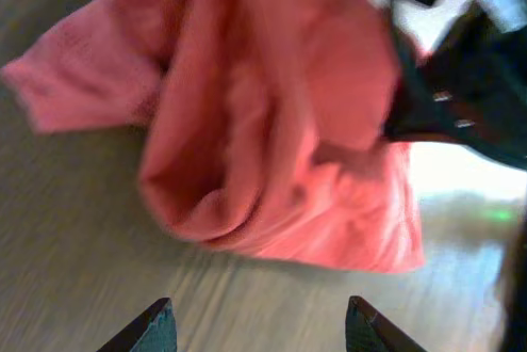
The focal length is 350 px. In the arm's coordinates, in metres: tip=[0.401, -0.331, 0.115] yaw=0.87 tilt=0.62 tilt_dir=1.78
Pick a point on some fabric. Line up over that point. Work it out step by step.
Fabric: at (256, 80)
Spot straight below the gripper: (178, 251)
Offset right in the image ≈ 0.028 m
Offset up in the image ≈ 0.091 m
Image right, in the arm's axes = (cos(yaw), sin(yaw)) = (cos(0.87), sin(0.87)) = (0.645, 0.764)
Image up, in the arm's axes = (-sin(yaw), cos(yaw)) = (-0.764, 0.645)
Move = offset right × image right + offset up × image up = 0.028 × (0.645, 0.764) + 0.091 × (-0.764, 0.645) = (-0.051, 0.080) m
Goal = tip + move = (0.401, -0.331) + (-0.051, 0.080) = (0.350, -0.251) m
Distance to move = √((-0.051)² + 0.080²) = 0.095 m
Lined up to begin with (within 0.02 m)? 0.095 ≥ 0.02, so no
